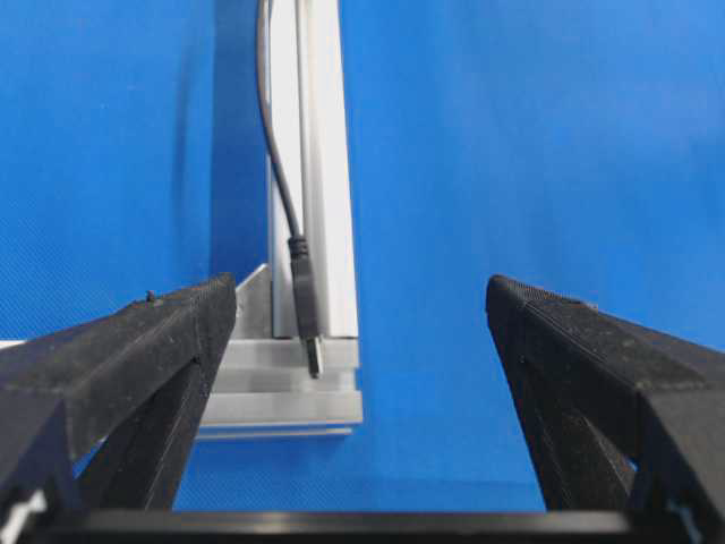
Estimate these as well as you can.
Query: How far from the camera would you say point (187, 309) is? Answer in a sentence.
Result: Along the camera's viewing axis, point (187, 309) is 12.3 centimetres out.
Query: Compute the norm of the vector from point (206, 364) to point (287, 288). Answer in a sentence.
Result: From point (206, 364) to point (287, 288) it is 12.6 centimetres.
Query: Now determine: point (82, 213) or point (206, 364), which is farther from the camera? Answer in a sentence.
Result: In terms of distance to the camera, between point (82, 213) and point (206, 364) the larger belongs to point (82, 213).
